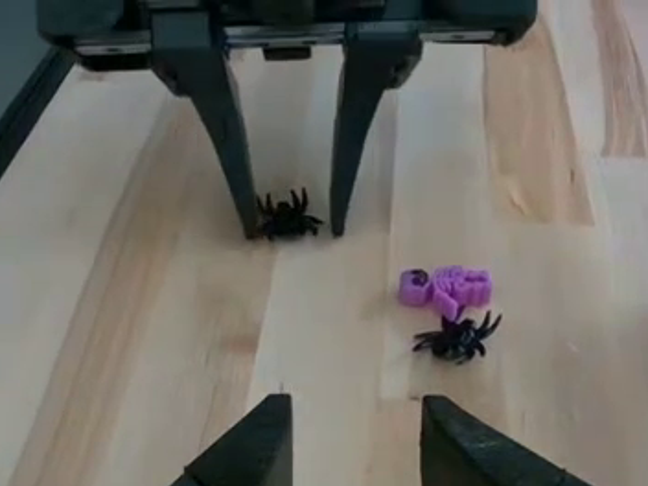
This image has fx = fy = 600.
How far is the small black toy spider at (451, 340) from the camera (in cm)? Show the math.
Physical size ≈ 2.8 cm
Opposite edges: (414, 345), (491, 335)
Apparent size = √((491 - 414)² + (345 - 335)²) = 78 px
Distance from the camera = focal length × physical size / apparent size = 600 × 2.8 / 78 = 21.5 cm
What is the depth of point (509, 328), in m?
0.226
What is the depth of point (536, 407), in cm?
20.6
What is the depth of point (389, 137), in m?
0.295
